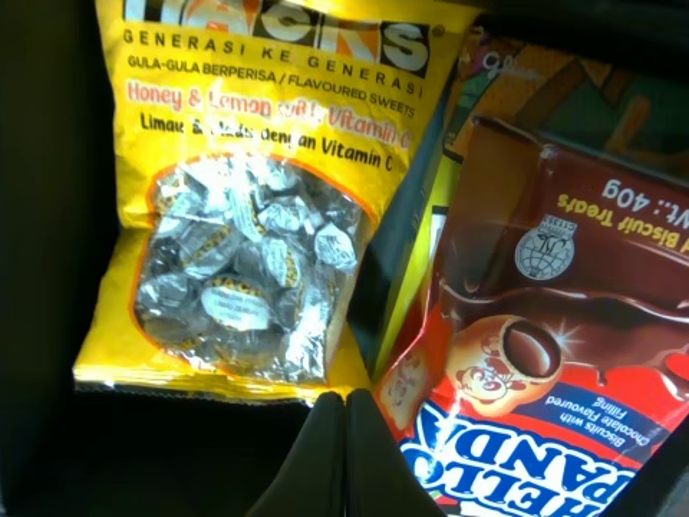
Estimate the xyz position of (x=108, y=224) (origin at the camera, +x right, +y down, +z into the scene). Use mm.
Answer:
(-84, -12, 164)

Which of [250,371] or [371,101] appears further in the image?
[250,371]

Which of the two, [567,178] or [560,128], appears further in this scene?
[560,128]

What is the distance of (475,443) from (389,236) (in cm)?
6.7

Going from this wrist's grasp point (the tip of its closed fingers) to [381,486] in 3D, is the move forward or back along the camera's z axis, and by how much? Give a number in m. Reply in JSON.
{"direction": "back", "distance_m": 0.034}

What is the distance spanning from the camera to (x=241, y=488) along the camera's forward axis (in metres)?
0.18

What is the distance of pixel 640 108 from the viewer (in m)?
0.12

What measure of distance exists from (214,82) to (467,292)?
91 millimetres

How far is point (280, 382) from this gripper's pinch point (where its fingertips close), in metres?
0.08

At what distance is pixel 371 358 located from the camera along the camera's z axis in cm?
16.5

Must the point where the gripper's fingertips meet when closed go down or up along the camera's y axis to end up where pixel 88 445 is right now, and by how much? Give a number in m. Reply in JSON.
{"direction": "down", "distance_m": 0.036}

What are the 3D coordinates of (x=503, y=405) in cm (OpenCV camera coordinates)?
(3.6, 3.4, 10.7)

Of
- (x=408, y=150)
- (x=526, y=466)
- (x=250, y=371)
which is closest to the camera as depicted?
(x=526, y=466)

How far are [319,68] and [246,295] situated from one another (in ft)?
0.25

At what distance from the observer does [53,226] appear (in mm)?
134

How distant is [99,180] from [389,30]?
103mm

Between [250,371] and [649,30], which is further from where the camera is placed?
[250,371]

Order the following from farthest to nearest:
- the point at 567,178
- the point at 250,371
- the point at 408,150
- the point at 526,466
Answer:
the point at 250,371 > the point at 408,150 > the point at 526,466 > the point at 567,178

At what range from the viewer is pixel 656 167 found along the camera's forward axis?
126mm

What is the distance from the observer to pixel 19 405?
14.1cm

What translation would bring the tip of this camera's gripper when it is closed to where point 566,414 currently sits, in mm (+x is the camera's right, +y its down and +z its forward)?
(52, 1, 11)

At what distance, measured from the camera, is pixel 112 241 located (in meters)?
0.17

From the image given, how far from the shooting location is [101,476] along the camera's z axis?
0.17 metres

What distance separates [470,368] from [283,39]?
99 millimetres

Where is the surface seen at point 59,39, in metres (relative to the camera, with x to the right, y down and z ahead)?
(-0.074, -0.057, 0.119)

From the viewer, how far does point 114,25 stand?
0.422ft
